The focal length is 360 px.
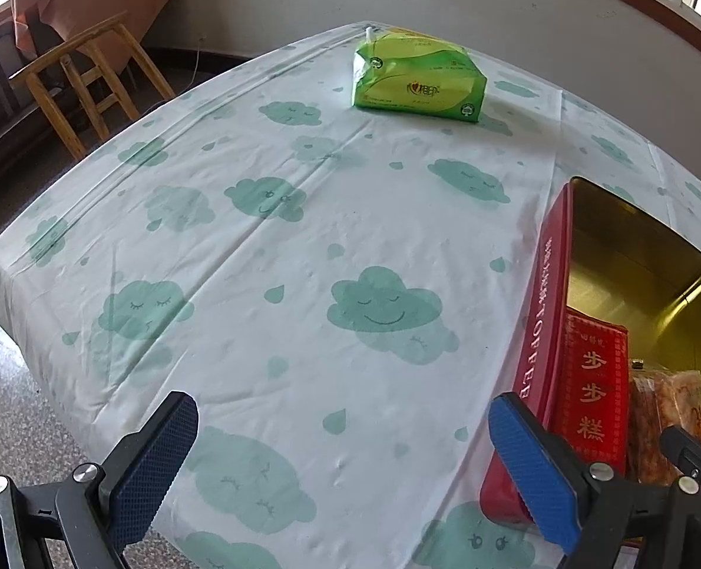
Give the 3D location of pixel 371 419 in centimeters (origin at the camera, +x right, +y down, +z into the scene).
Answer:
(1.1, 6.8, 17.5)

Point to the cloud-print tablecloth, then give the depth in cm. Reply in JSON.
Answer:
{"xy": [287, 274], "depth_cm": 22.3}

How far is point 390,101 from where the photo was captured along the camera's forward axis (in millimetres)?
328

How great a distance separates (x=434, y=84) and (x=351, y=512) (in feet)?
1.17

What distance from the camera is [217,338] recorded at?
0.20 meters

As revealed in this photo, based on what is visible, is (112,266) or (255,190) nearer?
(112,266)

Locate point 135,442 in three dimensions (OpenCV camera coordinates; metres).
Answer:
(-0.056, 0.041, 0.076)

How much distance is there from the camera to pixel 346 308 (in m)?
0.21

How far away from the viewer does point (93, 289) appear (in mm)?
208

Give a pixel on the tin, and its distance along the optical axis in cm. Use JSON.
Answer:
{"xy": [542, 328], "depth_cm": 17.3}

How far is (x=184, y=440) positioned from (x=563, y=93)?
635mm

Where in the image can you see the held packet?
(670, 415)

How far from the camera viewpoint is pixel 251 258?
8.97 inches

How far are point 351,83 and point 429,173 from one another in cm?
18.0

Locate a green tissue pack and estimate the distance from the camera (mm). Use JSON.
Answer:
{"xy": [417, 75], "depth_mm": 313}

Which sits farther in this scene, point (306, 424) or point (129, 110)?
point (129, 110)

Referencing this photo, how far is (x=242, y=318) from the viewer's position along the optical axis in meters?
0.20

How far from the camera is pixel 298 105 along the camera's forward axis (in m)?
0.34

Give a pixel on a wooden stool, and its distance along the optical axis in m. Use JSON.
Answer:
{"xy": [93, 75], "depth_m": 0.680}

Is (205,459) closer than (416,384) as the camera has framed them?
Yes

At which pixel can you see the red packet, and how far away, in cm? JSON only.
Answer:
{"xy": [591, 392], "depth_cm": 15.4}

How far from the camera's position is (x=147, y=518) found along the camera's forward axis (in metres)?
0.07

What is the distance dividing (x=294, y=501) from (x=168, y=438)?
0.300ft
